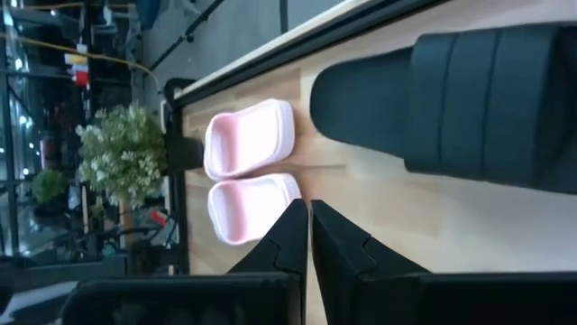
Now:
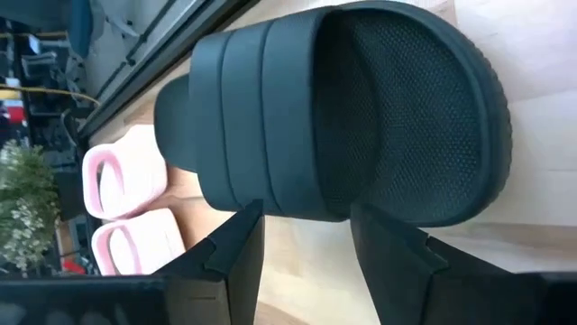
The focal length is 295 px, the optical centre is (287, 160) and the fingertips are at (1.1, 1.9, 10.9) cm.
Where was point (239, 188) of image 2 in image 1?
[448, 155]
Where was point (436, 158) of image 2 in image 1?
out of view
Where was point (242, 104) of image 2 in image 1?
[467, 94]
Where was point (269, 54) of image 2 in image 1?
[504, 58]
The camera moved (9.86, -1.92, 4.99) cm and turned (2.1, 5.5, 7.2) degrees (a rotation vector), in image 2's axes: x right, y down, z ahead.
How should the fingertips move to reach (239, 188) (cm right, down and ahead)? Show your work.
In image 1: (448, 155)
Lens distortion: small
Without the rotation = (448, 155) rotated by (-2.1, -5.5, -7.2) degrees = (412, 148)
Parallax in x = 412 - 239 = 173 px
Pixels from centre = 412 - 287 = 125 px
Depth = (focal length * move right - pixels from centre * move ahead) / parallax = (295 * 9.86 - 125 * 4.99) / 173 = (2908.7 - 623.75) / 173 = 2284.95 / 173 = 13.2 cm
Right of the camera = (x - centre x) * depth / focal length = (239 - 287) * 13.2 / 295 = -2.1 cm
Down from the camera = (y - centre y) * depth / focal length = (188 - 160) * 13.2 / 295 = 1.3 cm
From the fingertips = (right, down, depth) - fingertips = (-2.1, 1.3, 13.2) - (1.1, 1.9, 10.9) = (-3.2, -0.6, 2.3) cm
Between the fingers? no
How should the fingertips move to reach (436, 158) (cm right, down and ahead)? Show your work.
In image 1: out of view, so can't triangulate
Depth: about 9.7 cm
Right of the camera = (x - centre x) * depth / focal length = (436 - 287) * 9.7 / 295 = 4.9 cm
Down from the camera = (y - centre y) * depth / focal length = (158 - 160) * 9.7 / 295 = -0.1 cm
From the fingertips = (right, down, depth) - fingertips = (4.9, -0.1, 9.7) - (1.1, 1.9, 10.9) = (3.8, -2.0, -1.2) cm
Between the fingers? no
